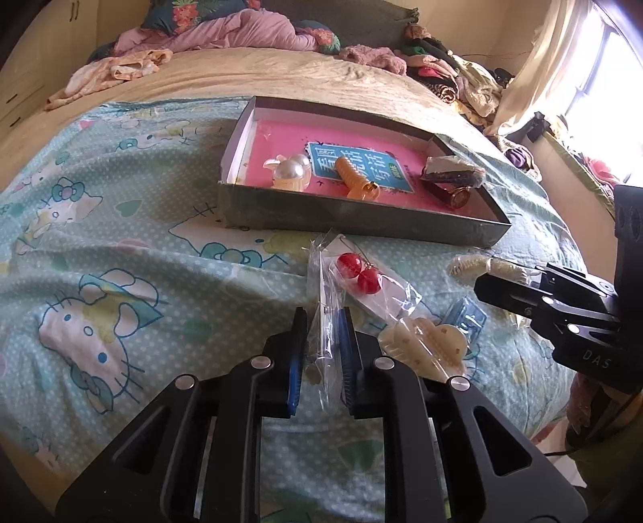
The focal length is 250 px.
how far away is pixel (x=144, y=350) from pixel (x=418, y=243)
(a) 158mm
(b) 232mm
b
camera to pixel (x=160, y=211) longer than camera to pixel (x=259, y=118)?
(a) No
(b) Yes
a
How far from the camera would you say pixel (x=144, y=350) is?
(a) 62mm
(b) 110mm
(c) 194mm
b
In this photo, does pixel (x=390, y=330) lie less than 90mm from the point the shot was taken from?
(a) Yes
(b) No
b
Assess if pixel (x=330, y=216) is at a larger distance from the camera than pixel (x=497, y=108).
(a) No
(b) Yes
a
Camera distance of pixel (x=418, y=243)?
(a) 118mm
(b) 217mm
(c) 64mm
b
